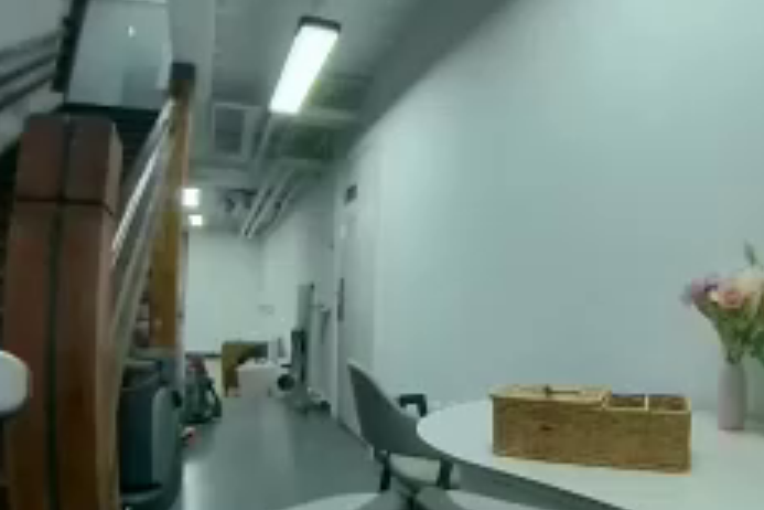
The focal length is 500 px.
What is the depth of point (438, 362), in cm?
228.1
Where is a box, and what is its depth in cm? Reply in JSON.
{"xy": [590, 428], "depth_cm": 73.5}
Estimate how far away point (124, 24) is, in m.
4.868
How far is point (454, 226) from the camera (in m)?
2.205
